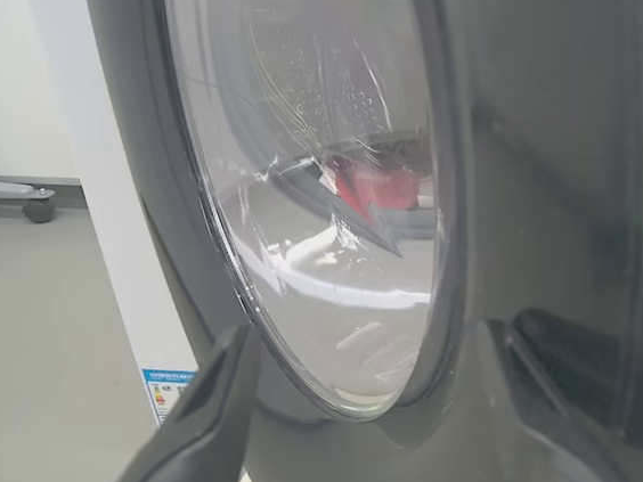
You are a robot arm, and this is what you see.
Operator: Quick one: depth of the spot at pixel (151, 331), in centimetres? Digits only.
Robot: 53.1
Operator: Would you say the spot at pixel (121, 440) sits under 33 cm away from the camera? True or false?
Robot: False
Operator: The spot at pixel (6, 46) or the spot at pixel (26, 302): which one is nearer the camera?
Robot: spot at pixel (26, 302)
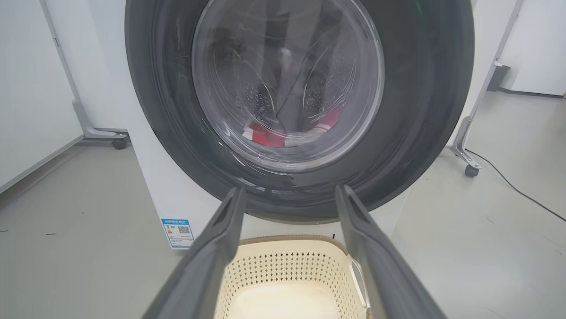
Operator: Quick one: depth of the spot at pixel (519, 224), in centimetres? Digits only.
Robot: 82.2
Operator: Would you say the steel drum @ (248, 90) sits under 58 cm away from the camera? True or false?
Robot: True
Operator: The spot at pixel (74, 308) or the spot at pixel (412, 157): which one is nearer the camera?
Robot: spot at pixel (412, 157)
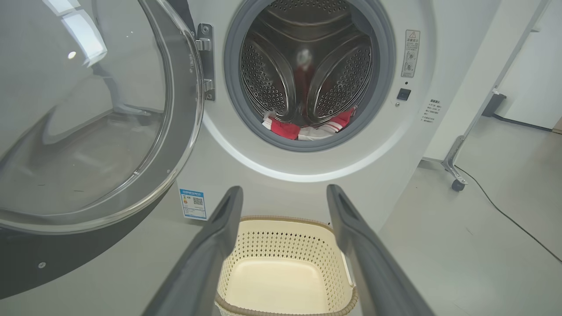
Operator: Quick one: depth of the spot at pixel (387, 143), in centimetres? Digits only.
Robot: 44.6
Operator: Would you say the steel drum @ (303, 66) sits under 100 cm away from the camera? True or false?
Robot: True
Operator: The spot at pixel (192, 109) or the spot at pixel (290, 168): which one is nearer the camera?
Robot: spot at pixel (192, 109)
